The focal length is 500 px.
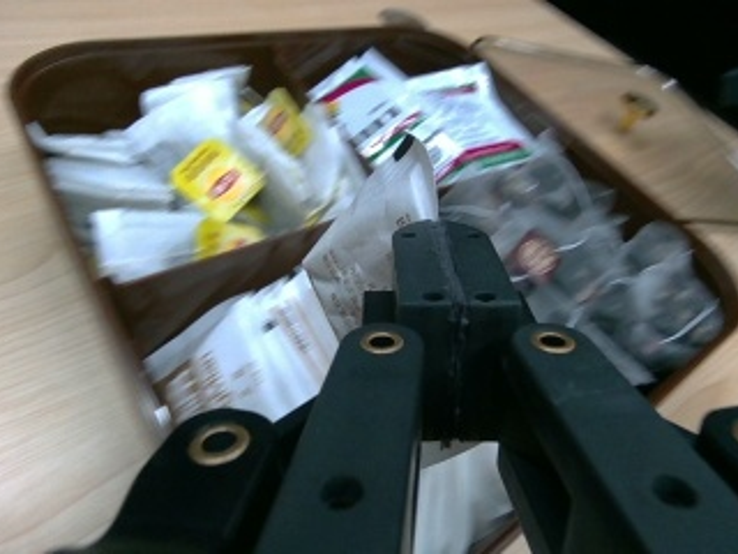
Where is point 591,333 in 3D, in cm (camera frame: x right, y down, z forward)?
(8.7, 2.2, 19.1)

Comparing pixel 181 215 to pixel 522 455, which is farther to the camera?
pixel 181 215

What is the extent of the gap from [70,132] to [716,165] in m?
0.50

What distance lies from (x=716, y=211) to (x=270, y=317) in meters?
0.38

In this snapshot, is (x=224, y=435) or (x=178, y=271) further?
(x=178, y=271)

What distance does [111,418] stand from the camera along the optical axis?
0.19 metres

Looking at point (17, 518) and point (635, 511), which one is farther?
point (17, 518)

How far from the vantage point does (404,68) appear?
1.070 ft

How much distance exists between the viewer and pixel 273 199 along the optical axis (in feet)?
0.72

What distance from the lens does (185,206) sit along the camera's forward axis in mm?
209

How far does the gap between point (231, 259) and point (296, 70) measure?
15.0cm

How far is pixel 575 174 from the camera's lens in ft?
0.87

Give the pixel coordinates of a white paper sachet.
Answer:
[379, 218]

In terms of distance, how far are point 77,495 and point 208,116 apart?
0.510ft

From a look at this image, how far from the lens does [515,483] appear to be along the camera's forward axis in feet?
0.26

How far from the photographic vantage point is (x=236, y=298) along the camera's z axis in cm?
19.2

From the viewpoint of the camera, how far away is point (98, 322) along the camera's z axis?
21.1 centimetres

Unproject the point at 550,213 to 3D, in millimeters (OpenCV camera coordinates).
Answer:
(87, -31, 236)
